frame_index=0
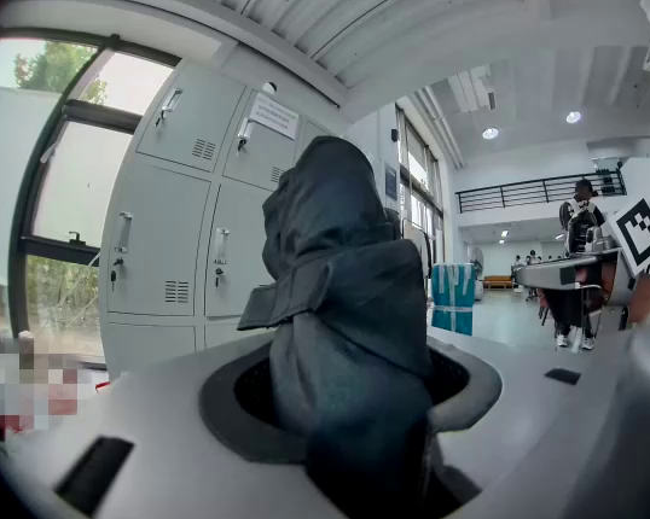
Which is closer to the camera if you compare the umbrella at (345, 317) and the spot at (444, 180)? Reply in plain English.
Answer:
Measured from the camera, the closer of the umbrella at (345, 317) and the spot at (444, 180) is the umbrella at (345, 317).
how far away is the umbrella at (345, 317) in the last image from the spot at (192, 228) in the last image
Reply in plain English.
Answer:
distance from the spot at (192, 228) in the last image to the umbrella at (345, 317) in the last image is roughly 58.5 centimetres
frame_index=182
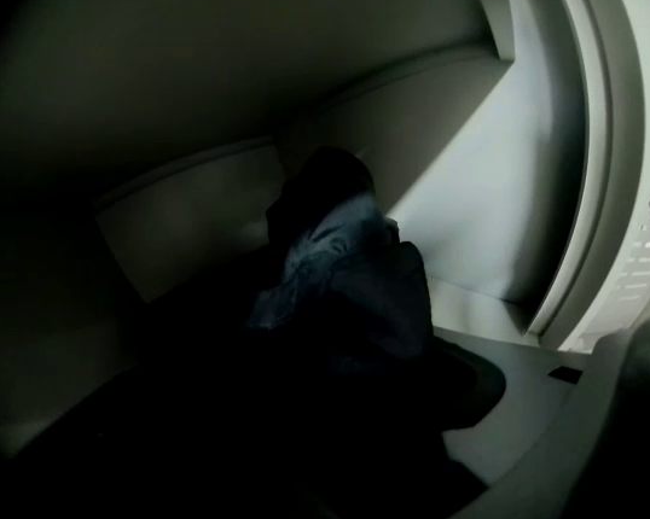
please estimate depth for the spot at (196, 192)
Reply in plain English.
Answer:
From the look of it, the spot at (196, 192) is 22.9 centimetres from the camera.
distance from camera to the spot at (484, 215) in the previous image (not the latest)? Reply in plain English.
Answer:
The depth of the spot at (484, 215) in the previous image (not the latest) is 467.2 centimetres.
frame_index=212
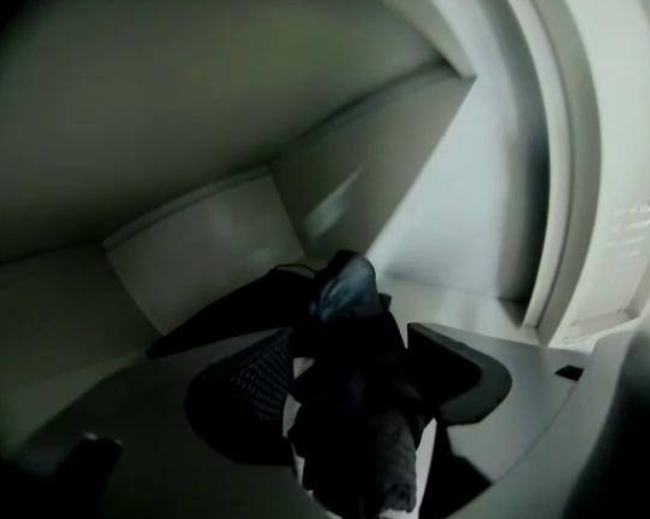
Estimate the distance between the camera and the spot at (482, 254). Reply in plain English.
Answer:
From where the picture was taken, the spot at (482, 254) is about 12.3 centimetres away.
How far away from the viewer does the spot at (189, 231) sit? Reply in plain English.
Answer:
The spot at (189, 231) appears at a camera distance of 24.7 centimetres.
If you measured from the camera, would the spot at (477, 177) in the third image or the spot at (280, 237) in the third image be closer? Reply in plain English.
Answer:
In the depth comparison of the spot at (477, 177) in the third image and the spot at (280, 237) in the third image, the closer one is the spot at (477, 177) in the third image.
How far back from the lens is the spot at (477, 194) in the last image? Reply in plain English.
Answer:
Measured from the camera, the spot at (477, 194) in the last image is 10.3 centimetres away.
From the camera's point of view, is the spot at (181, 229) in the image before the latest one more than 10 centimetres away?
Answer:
Yes
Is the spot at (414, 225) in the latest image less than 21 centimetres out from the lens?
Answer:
Yes
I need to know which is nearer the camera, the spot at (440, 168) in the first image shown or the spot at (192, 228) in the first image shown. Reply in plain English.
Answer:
Depth-wise, of the spot at (440, 168) in the first image shown and the spot at (192, 228) in the first image shown, the nearer is the spot at (192, 228) in the first image shown.
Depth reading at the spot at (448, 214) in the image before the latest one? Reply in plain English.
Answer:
The spot at (448, 214) in the image before the latest one lies at roughly 12.6 centimetres from the camera.
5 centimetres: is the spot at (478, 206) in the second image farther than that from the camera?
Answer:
Yes
